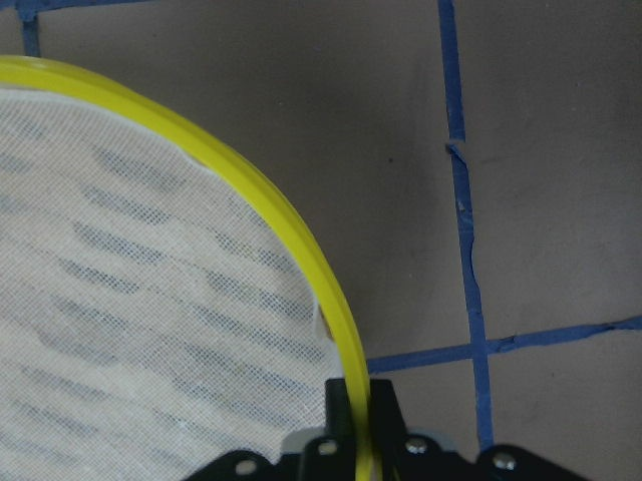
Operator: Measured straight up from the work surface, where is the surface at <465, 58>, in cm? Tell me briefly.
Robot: Its height is 0.0cm.
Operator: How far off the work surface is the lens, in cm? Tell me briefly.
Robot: It's 28.5cm up.
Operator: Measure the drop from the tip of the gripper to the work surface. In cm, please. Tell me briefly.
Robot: The drop is 13.2cm.
